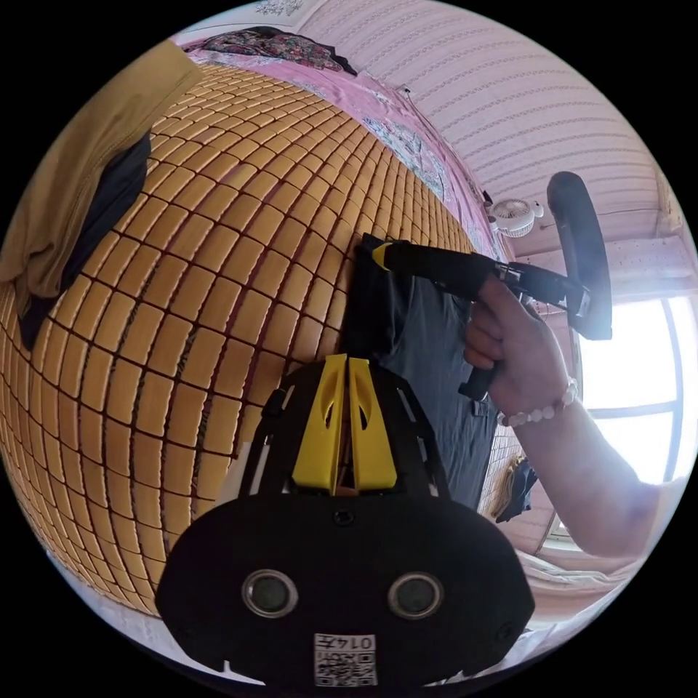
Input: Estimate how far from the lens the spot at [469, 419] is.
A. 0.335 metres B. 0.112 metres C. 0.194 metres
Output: A
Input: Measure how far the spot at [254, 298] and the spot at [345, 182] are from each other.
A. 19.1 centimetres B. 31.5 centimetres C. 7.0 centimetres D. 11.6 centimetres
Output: A
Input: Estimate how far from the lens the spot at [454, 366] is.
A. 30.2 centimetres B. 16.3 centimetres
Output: A
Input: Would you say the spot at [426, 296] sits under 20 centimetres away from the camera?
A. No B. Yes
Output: A
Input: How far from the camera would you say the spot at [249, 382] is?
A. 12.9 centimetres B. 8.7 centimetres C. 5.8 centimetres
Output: A
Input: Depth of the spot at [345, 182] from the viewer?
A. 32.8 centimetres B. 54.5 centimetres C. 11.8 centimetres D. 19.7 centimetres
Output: D
